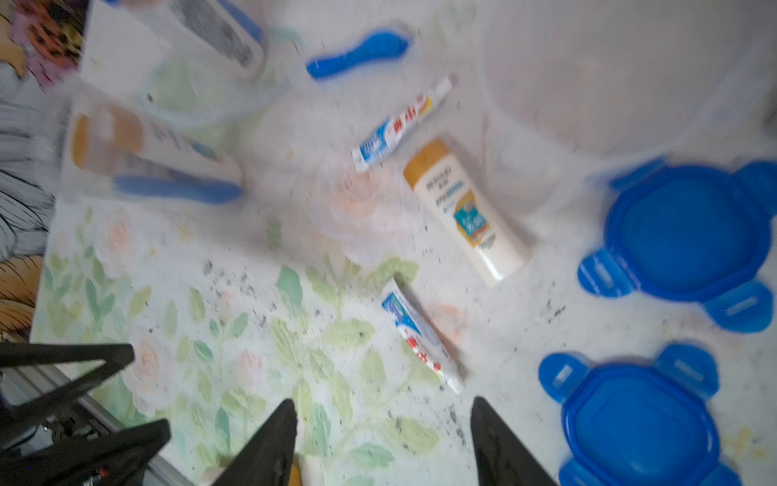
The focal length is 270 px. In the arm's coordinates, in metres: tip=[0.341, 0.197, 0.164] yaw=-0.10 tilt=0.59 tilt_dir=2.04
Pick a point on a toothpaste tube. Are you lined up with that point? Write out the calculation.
Toothpaste tube: pixel (420, 334)
Spot straight below the gripper: (443, 320)
Gap right in the image ≈ -0.018 m
Gap up in the image ≈ -0.011 m
Image right, in the arm's axes = (cos(yaw), sin(yaw)) = (cos(-0.10), sin(-0.10)) = (0.995, -0.100)
Image up, in the arm's axes = (-sin(yaw), cos(yaw)) = (0.100, 0.995)
Move = gap right × image right + gap up × image up = -0.018 × (0.995, -0.100) + (-0.011) × (0.100, 0.995) = (-0.019, -0.009) m
Target = tip + move = (0.341, 0.197) + (-0.019, -0.009) = (0.322, 0.188) m
Distance to move = √((-0.019)² + (-0.009)²) = 0.021 m
Lined up (within 0.02 m)? 0.021 ≥ 0.02, so no
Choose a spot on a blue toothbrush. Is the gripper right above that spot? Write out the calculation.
Blue toothbrush: pixel (357, 55)
Spot straight below the gripper: (443, 320)
Gap right in the image ≈ -0.081 m
Gap up in the image ≈ 0.234 m
Image right, in the arm's axes = (cos(yaw), sin(yaw)) = (cos(-0.10), sin(-0.10)) = (0.995, -0.100)
Image up, in the arm's axes = (-sin(yaw), cos(yaw)) = (0.100, 0.995)
Move = gap right × image right + gap up × image up = -0.081 × (0.995, -0.100) + 0.234 × (0.100, 0.995) = (-0.057, 0.241) m
Target = tip + move = (0.341, 0.197) + (-0.057, 0.241) = (0.284, 0.438) m
Distance to move = √((-0.057)² + 0.241²) = 0.248 m
Lined up (within 0.02 m)? 0.248 ≥ 0.02, so no
